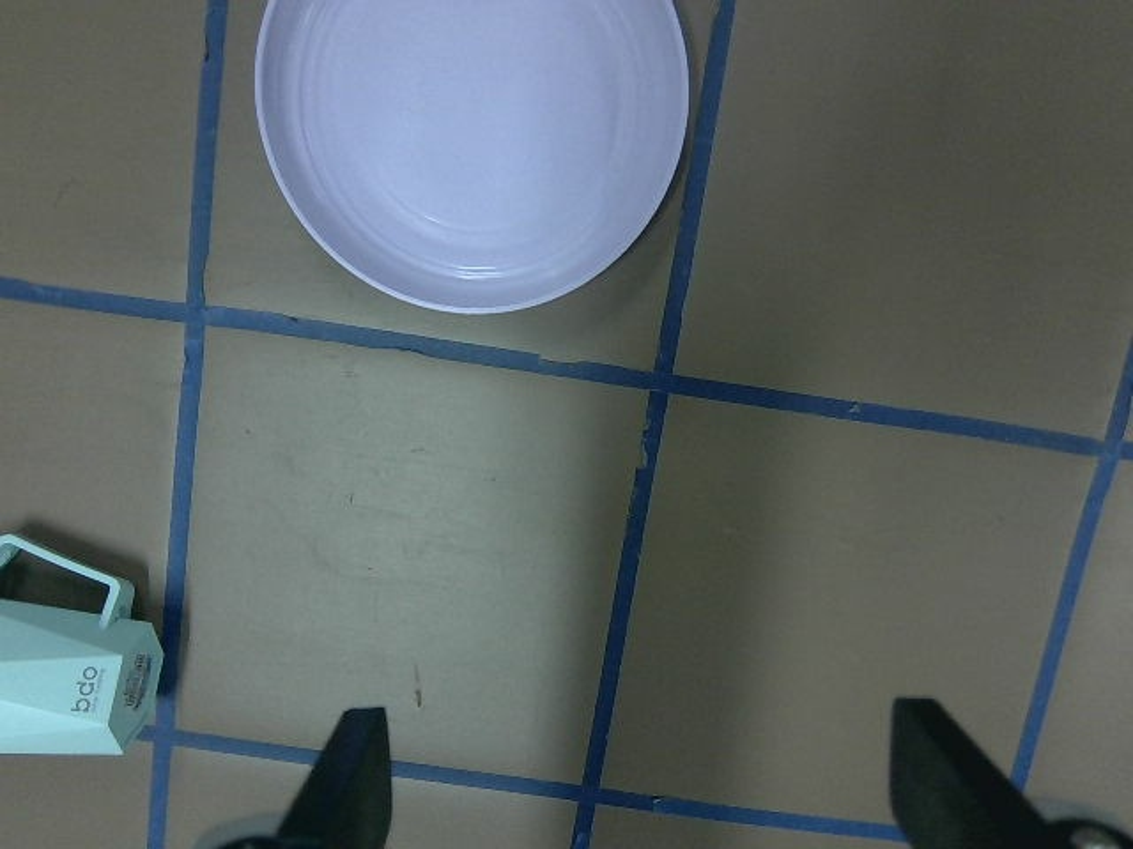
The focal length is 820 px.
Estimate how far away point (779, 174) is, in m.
0.409
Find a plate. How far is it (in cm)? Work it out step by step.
Location: (473, 151)
Edge pixels: (268, 156), (678, 156)
Size in pixels = 678 - 268 = 410 px
True size ≈ 19.3 cm
Depth = focal length · true size / size in pixels = 820 · 19.3 / 410 = 38.6 cm
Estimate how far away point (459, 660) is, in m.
0.456
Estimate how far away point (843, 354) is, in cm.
42.5
